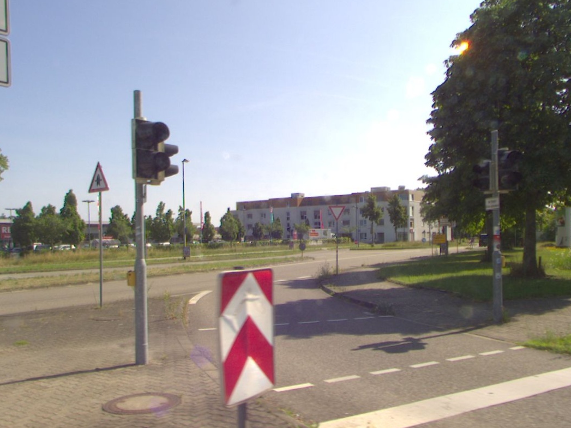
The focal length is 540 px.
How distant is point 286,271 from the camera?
30284mm

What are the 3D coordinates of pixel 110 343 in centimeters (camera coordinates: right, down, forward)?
(-293, 209, 886)

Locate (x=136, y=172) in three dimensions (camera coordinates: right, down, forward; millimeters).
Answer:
(-1907, -506, 6875)

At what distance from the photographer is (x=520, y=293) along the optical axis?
13.7m

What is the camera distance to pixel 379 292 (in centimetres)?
1623

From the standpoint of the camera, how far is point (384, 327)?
10320 mm

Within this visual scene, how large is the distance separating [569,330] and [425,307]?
3864 millimetres

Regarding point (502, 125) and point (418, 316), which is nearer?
point (418, 316)

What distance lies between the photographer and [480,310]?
1211cm

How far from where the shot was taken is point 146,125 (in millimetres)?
6879

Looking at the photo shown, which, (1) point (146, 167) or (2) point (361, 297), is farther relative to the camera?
(2) point (361, 297)

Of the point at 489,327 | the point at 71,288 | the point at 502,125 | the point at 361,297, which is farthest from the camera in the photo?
the point at 71,288

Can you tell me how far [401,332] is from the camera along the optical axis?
9.68 meters

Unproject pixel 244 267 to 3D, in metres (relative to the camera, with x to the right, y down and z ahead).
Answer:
(-2.49, 3.15, 32.09)

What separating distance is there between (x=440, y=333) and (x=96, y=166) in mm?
8820

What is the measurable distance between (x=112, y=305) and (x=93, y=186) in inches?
116

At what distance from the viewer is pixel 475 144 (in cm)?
1833

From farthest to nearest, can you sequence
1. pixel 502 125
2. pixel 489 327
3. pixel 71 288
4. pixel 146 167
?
pixel 71 288 → pixel 502 125 → pixel 489 327 → pixel 146 167

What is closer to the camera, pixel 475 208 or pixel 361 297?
pixel 361 297

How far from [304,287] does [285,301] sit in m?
4.78

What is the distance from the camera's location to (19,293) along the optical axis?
18.5m

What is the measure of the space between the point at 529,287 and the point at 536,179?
2.90 metres

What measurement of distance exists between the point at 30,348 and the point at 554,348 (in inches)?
314
